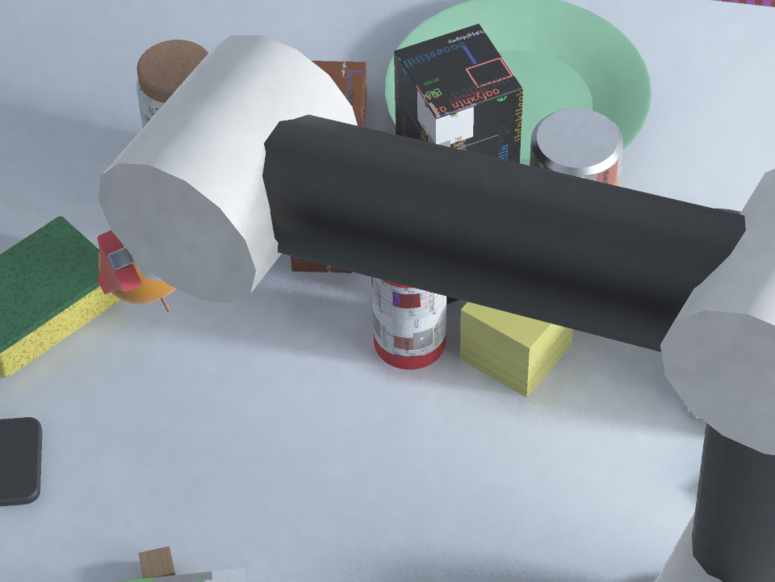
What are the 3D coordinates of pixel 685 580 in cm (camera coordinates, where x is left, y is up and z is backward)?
(-17.5, -17.0, -120.1)

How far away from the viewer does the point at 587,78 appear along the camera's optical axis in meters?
1.659

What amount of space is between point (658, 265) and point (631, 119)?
1.953ft

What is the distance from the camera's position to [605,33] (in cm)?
167.0

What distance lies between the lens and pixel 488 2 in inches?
66.63

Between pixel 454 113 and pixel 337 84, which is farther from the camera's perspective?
pixel 337 84

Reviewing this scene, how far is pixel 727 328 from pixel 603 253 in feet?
0.269

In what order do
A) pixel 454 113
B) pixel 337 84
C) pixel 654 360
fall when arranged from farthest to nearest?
pixel 337 84
pixel 654 360
pixel 454 113

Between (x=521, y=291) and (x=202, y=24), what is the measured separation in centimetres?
72.2

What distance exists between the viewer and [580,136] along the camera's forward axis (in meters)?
1.460

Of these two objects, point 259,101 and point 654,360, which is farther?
point 654,360

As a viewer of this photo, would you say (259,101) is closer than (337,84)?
Yes

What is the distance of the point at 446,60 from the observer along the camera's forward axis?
1.392 meters

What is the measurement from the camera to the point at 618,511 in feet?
4.612

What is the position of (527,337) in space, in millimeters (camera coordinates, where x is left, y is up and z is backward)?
(-98, -32, -1427)

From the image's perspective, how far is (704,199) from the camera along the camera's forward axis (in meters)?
1.582

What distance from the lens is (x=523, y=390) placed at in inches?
57.62

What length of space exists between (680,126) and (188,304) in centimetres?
42.1

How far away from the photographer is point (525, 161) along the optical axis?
5.260 feet

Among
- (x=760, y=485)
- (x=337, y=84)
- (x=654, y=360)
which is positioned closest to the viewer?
(x=760, y=485)

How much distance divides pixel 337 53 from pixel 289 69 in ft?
1.822

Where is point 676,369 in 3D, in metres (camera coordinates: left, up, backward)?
(-0.147, -0.040, -1.038)

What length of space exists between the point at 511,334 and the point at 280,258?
8.50 inches
